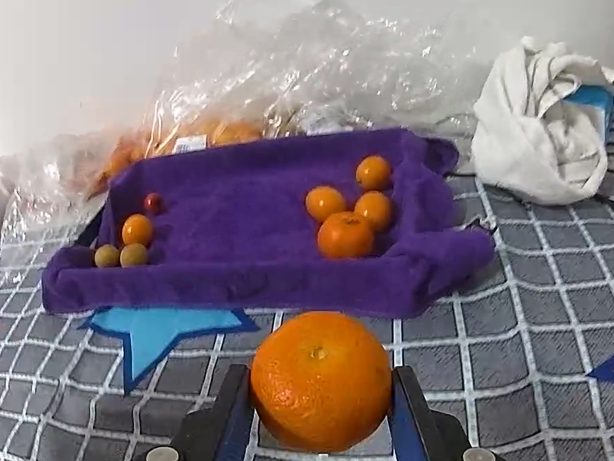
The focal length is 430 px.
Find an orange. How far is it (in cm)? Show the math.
Position in the image: (321, 377)
Edge pixels: (251, 381), (391, 381)
Size in the image = 391 - 251 = 140 px
True size ~ 3.7 cm
Distance from the camera = focal length * true size / size in the image = 430 * 3.7 / 140 = 11.4 cm
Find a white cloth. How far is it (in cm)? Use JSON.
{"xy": [536, 146], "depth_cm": 31.7}
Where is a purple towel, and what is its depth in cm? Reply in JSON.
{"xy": [233, 230], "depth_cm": 39.3}
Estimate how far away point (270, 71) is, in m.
0.510
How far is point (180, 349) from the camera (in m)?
0.304
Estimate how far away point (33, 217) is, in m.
0.475
